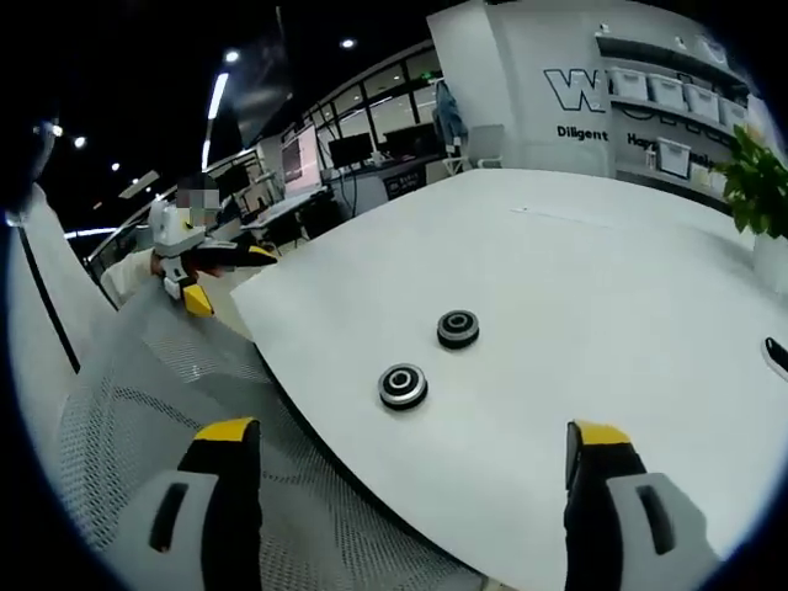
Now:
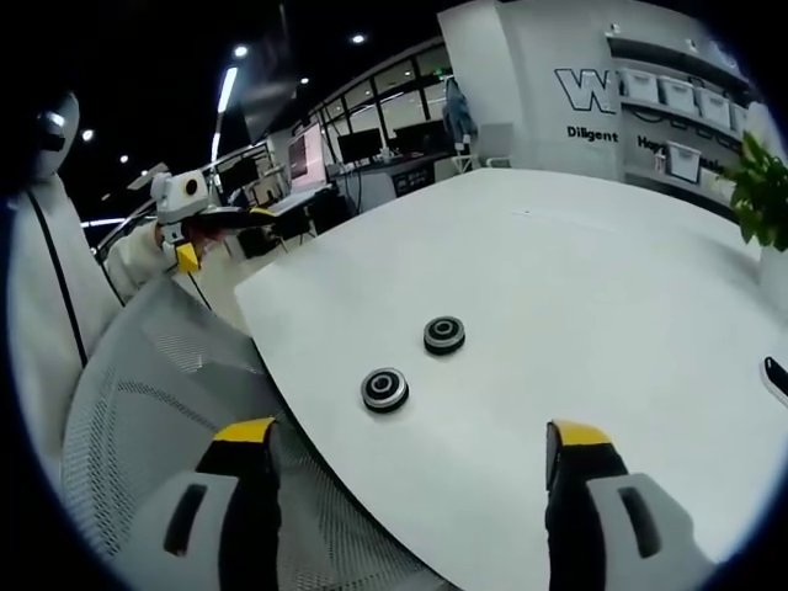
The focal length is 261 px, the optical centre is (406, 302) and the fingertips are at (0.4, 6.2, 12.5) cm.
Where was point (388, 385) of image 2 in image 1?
[407, 381]
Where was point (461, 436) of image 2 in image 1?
[484, 430]
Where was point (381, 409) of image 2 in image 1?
[400, 406]
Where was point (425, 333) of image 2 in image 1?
[439, 326]
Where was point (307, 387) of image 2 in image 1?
[318, 388]
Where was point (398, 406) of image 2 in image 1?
[417, 402]
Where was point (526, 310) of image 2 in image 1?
[535, 303]
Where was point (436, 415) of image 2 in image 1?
[455, 411]
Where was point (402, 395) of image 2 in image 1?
[421, 391]
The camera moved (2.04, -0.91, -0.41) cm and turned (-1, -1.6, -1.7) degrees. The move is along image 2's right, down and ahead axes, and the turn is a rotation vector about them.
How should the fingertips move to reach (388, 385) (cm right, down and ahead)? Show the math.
Same point in image 1: (407, 381)
Lens distortion: small
With the camera's turn undone = (407, 381) rotated by (1, 1.6, 1.7) degrees = (412, 376)
Parallax in x = 412 − 388 = 24 px
Pixels from centre = 412 − 406 = 6 px
Depth = (focal length × move right − pixels from centre × move ahead) ÷ parallax = (261 × 2.04 − 6 × (-0.41)) ÷ 24 = (532.44 − (-2.46)) ÷ 24 = 534.9 ÷ 24 = 22.3 cm
Right of the camera ≈ -1.6 cm
Down from the camera ≈ 7.4 cm
Offset = (right, down, depth) − fingertips = (-1.6, 7.4, 22.3) − (0.4, 6.2, 12.5) = (-2.0, 1.2, 9.8) cm
Between the fingers? no
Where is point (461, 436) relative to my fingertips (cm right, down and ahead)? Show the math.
Same point in image 1: (484, 430)
Lens distortion: too large to triangulate
Depth by eye ≈ 18.4 cm
Right of the camera ≈ 4.3 cm
Down from the camera ≈ 10.7 cm
Offset = (right, down, depth) − fingertips = (4.3, 10.7, 18.4) − (0.4, 6.2, 12.5) = (3.9, 4.5, 5.9) cm
Between the fingers? no
